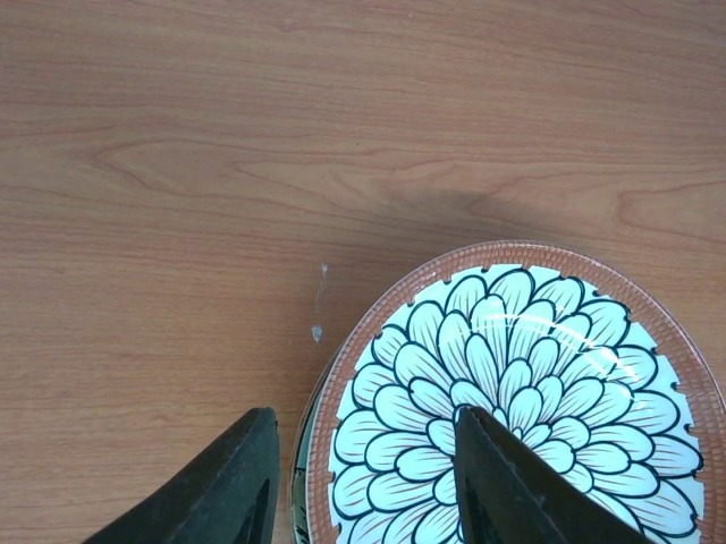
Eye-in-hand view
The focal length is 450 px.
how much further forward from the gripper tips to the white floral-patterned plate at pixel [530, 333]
roughly 0.127 m
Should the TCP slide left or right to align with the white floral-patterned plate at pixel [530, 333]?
right
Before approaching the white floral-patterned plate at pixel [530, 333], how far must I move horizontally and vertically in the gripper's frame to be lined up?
right: 0.087 m / down: 0.055 m
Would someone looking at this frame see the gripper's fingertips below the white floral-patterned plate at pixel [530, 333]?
yes
